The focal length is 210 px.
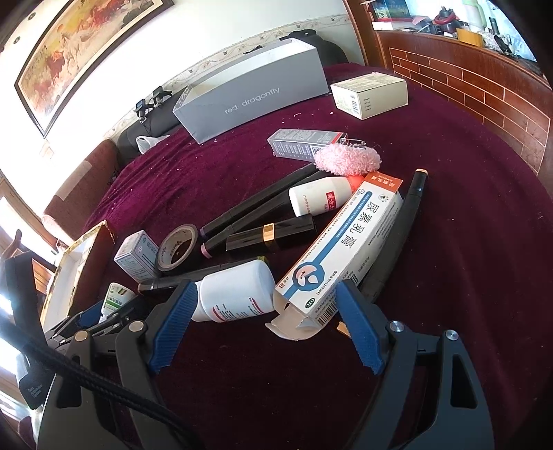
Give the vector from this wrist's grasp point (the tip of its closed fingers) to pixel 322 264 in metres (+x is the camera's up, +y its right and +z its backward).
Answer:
(0.014, 0.033, 0.003)

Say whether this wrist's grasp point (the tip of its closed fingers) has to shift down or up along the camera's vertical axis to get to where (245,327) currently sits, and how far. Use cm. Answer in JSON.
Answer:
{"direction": "down", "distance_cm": 3.4}

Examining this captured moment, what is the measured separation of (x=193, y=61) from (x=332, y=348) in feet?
5.745

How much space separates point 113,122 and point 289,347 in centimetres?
205.8

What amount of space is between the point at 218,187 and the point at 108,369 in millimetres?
270

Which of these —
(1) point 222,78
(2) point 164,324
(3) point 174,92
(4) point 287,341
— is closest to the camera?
(2) point 164,324

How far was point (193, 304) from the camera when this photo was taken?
0.105 m

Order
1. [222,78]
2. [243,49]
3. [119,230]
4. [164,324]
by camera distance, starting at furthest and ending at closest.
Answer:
[243,49] > [222,78] > [119,230] > [164,324]

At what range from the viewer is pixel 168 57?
3.541ft

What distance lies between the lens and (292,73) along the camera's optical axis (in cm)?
29.5

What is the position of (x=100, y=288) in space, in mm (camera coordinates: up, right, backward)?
(-94, -258, -248)

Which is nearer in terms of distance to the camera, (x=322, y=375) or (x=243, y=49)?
(x=322, y=375)

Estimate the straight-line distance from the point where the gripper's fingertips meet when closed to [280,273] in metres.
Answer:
0.028

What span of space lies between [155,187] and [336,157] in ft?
1.135

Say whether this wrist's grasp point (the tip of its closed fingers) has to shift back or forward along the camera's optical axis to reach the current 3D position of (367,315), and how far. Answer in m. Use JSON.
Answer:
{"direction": "back", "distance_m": 0.053}

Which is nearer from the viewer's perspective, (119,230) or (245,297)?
(245,297)

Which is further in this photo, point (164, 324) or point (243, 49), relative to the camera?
point (243, 49)

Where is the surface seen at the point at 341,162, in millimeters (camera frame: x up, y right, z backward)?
(51, 60, -155)

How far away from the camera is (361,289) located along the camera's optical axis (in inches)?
4.35

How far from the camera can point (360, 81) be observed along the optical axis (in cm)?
23.5

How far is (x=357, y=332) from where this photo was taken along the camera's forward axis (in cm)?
7.9

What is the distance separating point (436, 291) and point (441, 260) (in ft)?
0.076

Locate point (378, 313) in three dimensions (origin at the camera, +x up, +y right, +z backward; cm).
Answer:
(-3.7, 4.8, -7.7)

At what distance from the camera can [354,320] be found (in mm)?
84

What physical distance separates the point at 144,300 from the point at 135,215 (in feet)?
0.712

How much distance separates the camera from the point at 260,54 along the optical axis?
389 millimetres

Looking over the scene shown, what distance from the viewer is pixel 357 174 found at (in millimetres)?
158
